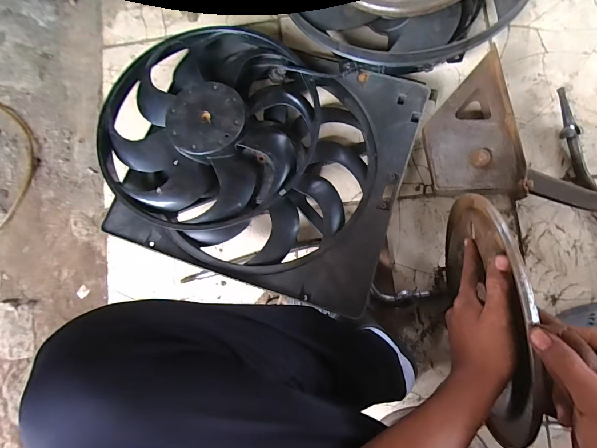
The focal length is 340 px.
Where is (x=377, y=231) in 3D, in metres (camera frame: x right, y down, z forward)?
(0.126, 0.011, 0.517)

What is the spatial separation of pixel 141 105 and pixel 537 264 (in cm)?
72.9

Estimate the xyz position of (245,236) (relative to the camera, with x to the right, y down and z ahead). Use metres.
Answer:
(-0.100, 0.025, 0.672)

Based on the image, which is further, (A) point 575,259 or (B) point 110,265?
(B) point 110,265

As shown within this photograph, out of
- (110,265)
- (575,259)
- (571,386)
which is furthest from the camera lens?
(110,265)

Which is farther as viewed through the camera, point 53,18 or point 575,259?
point 53,18

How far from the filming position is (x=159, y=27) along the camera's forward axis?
2.257 ft

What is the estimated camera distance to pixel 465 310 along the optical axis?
334mm

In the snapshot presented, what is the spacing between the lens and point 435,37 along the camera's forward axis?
1.689 ft

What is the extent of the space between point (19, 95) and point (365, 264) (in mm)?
739

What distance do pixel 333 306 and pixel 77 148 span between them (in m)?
0.58

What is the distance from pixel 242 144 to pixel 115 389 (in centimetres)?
38.2

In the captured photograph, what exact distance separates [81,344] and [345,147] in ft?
1.53

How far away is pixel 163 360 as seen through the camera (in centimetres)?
29.4

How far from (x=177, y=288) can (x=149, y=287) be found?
0.174 ft

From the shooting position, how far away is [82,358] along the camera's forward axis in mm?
269

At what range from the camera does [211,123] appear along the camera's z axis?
0.55 meters

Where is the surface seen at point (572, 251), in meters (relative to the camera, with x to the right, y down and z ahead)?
(0.473, 0.047, 0.539)

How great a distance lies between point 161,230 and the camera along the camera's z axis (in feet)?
1.91

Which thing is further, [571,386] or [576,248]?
[576,248]

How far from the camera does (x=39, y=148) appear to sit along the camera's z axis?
70.1 cm

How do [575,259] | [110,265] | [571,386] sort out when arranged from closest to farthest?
1. [571,386]
2. [575,259]
3. [110,265]

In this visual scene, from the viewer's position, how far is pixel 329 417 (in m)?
0.30
